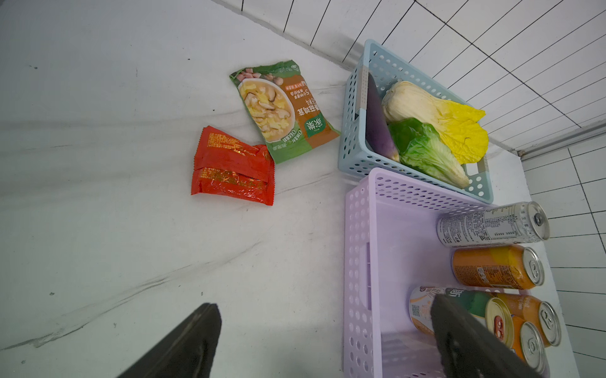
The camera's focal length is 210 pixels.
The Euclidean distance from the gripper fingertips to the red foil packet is 20 cm.
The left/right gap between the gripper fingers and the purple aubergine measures 11 cm to the right.
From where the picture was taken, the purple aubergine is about 34 cm away.
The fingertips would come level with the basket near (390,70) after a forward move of 37 cm.
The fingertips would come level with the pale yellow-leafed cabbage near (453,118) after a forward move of 33 cm.
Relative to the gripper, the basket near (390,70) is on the right.
